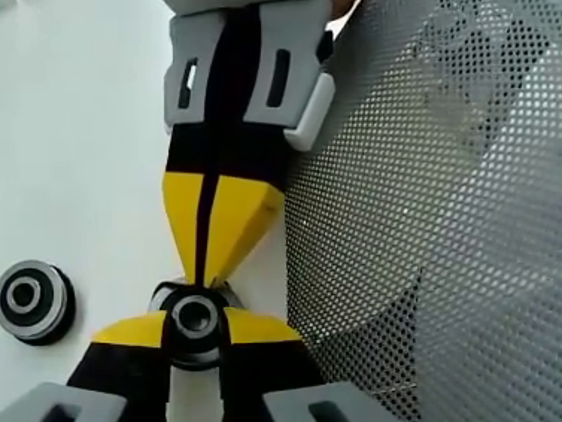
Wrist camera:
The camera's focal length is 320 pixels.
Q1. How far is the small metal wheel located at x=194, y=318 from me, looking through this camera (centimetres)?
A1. 13.0

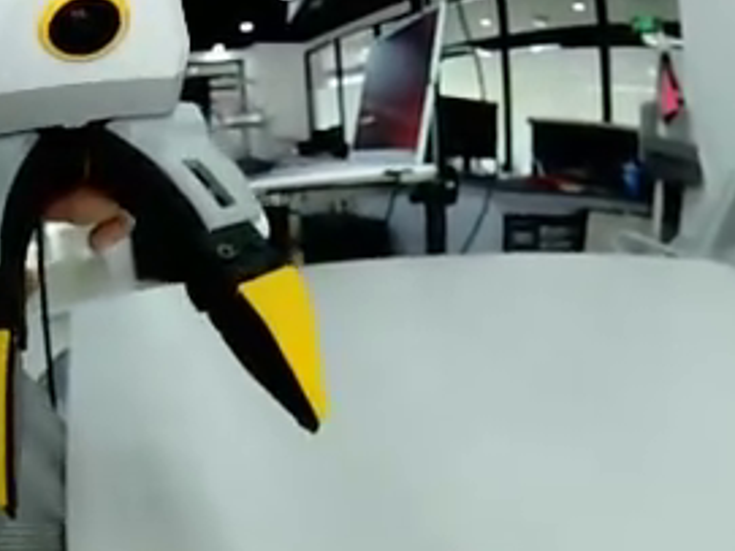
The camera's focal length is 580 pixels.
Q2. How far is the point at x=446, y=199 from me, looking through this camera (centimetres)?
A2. 85.8

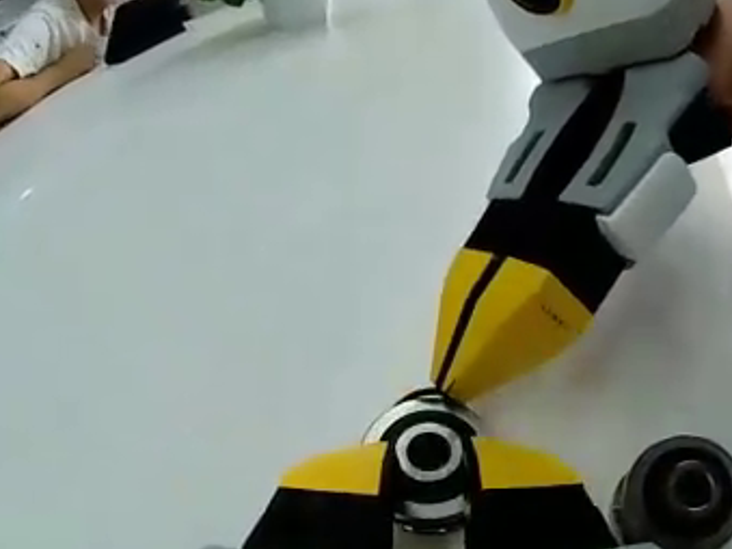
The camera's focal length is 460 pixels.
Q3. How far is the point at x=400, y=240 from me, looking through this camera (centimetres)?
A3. 23.2

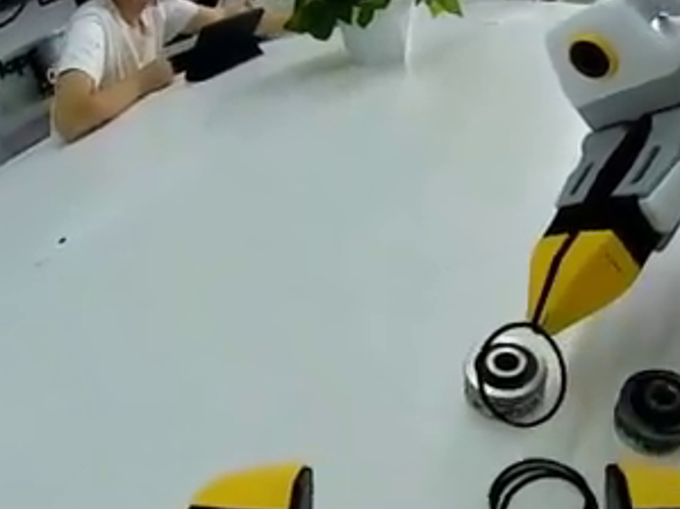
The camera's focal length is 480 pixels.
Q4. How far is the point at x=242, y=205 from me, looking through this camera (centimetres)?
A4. 46.3

